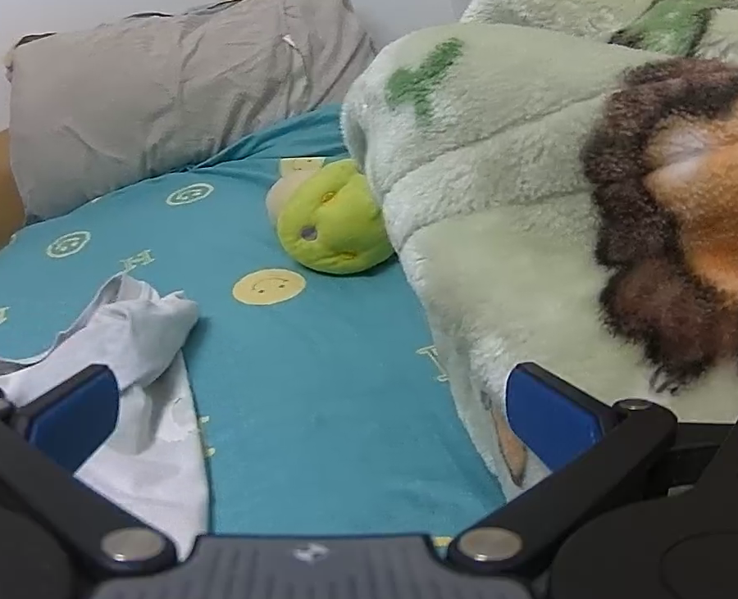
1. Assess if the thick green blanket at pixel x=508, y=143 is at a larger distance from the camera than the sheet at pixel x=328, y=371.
Nope
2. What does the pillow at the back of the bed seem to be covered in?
Wrinkled fabric
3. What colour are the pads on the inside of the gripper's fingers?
Dark blue
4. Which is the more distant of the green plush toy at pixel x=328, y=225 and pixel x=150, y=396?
The green plush toy at pixel x=328, y=225
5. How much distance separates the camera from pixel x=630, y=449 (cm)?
7.9cm
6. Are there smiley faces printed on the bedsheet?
Yes, there are smiley faces printed on it.
